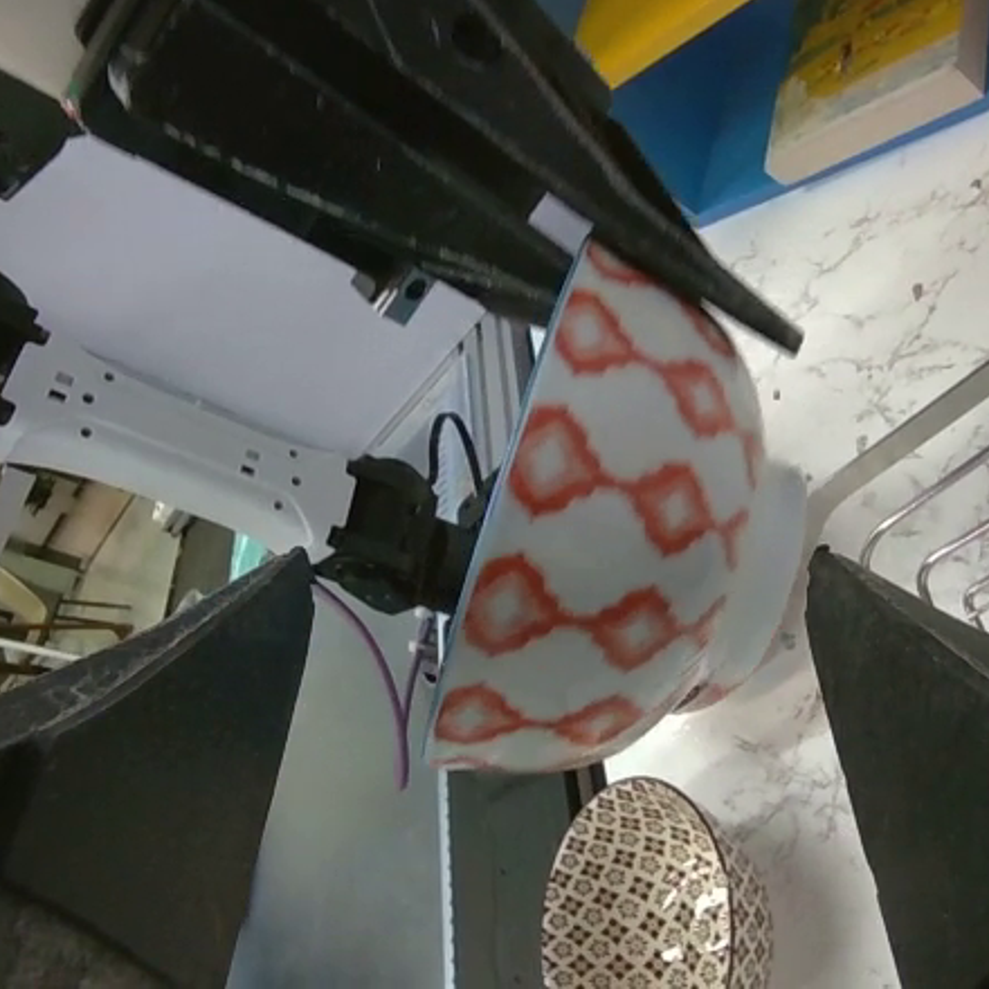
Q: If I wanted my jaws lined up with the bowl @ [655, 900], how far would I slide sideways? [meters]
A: 0.043 meters right
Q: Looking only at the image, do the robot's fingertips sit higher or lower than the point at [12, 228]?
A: lower
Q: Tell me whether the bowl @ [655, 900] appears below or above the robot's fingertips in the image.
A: below
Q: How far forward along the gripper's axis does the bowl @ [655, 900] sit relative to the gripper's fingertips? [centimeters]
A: 2.5 centimeters
